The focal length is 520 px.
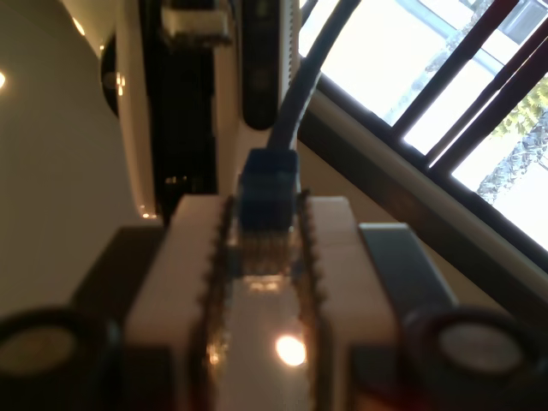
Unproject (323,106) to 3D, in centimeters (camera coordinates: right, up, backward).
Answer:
(23.0, 45.8, -233.5)

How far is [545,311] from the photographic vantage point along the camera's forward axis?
2.44m

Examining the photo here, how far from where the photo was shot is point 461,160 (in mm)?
2394

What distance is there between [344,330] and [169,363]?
2.6 centimetres

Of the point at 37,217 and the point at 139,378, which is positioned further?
the point at 37,217

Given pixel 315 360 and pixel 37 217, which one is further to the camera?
pixel 37 217

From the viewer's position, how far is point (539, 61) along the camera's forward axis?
2201 millimetres

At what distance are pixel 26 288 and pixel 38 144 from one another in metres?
0.61

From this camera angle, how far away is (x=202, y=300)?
0.267ft

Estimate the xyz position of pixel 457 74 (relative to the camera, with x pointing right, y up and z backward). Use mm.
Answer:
(822, 593, -2326)

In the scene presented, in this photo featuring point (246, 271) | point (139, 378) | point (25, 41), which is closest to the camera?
point (139, 378)

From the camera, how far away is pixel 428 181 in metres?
2.40

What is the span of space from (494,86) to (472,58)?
15.7 cm

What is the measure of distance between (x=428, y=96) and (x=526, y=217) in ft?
2.42

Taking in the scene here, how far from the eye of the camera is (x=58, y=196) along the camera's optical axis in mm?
2209

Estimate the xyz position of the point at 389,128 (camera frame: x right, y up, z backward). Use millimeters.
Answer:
(539, 368, -2401)

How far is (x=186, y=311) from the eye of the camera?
7.9 centimetres

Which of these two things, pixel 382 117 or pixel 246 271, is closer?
pixel 246 271

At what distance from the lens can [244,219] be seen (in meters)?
0.11

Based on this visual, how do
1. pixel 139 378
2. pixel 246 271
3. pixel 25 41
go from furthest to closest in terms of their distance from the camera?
pixel 25 41 → pixel 246 271 → pixel 139 378

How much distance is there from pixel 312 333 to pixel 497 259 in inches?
99.64

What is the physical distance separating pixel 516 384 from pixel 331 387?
0.077ft

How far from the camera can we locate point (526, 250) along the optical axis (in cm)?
246.0
